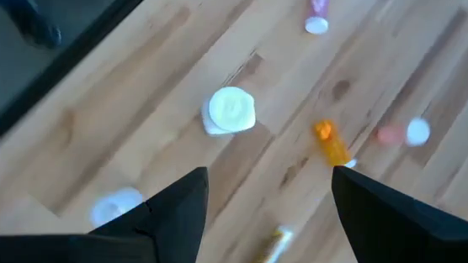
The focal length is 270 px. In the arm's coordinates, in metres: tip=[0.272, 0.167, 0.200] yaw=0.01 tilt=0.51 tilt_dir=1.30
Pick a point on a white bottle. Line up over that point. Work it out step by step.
White bottle: at (229, 112)
Spot straight below the gripper: (231, 169)
Offset right in the image ≈ -0.008 m
Offset up in the image ≈ 0.051 m
Image right, in the arm's axes = (cos(yaw), sin(yaw)) = (cos(0.01), sin(0.01)) = (1.000, 0.010)
Image up, in the arm's axes = (-sin(yaw), cos(yaw)) = (-0.010, 1.000)
Move = offset right * image right + offset up * image up = -0.008 * (1.000, 0.010) + 0.051 * (-0.010, 1.000) = (-0.009, 0.051) m
Goal = tip + move = (0.272, 0.167) + (-0.009, 0.051) = (0.263, 0.218) m
Distance to move = sqrt((-0.009)^2 + 0.051^2) = 0.052 m
Lined up to begin with (within 0.02 m)? 0.052 >= 0.02, so no
